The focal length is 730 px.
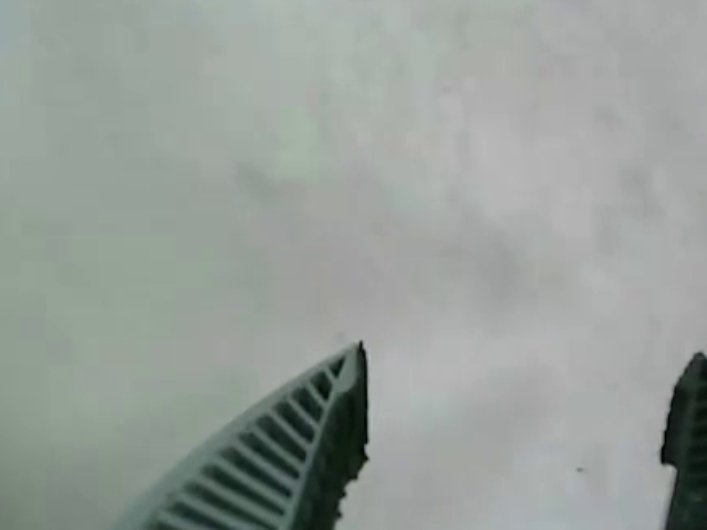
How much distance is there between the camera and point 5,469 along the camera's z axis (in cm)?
17.1

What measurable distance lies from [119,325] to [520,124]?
0.10 metres

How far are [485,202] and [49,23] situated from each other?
0.10m

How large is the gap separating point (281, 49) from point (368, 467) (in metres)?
0.09

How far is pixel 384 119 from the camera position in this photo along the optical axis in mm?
151

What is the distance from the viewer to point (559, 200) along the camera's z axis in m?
0.15

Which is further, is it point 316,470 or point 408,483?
point 408,483

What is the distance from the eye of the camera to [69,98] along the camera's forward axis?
0.535ft

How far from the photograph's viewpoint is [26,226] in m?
0.17

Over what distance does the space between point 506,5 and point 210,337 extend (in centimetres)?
9.3

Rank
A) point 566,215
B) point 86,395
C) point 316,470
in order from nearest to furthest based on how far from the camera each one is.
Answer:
point 316,470 → point 566,215 → point 86,395

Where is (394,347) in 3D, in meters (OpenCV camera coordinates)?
(0.009, 0.017, 0.153)

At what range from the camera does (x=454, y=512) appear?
153 mm

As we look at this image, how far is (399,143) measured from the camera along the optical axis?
151 mm

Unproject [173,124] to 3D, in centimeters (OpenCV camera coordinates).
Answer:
(-3.8, -3.0, 15.9)

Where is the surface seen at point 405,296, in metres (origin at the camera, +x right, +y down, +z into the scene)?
(0.011, 0.007, 0.152)

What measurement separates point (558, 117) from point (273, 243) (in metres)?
0.06

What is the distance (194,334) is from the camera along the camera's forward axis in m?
0.16

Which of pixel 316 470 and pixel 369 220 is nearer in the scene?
pixel 316 470

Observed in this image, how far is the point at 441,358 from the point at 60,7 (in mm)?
111

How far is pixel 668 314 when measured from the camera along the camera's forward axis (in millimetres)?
143

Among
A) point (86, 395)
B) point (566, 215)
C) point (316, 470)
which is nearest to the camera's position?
point (316, 470)
